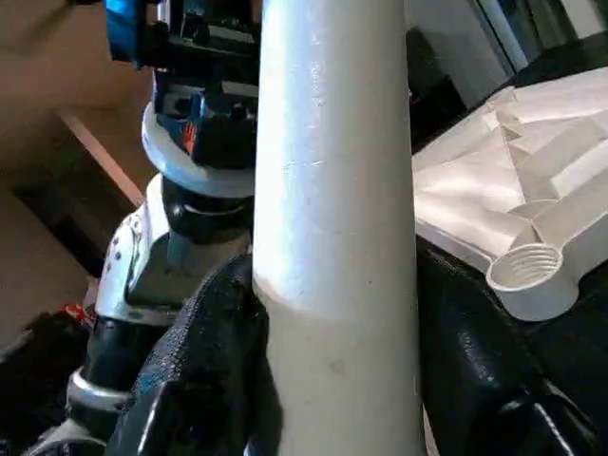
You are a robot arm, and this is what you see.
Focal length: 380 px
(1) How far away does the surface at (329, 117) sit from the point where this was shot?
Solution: about 8.6 centimetres
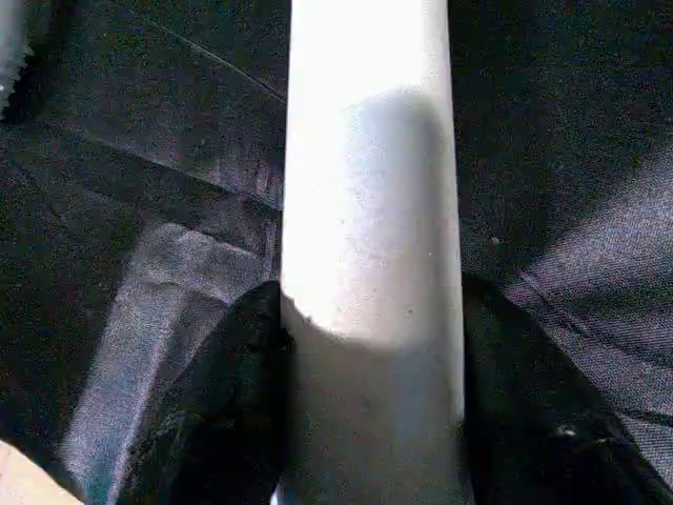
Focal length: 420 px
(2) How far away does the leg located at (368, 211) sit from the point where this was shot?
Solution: about 8.3 centimetres
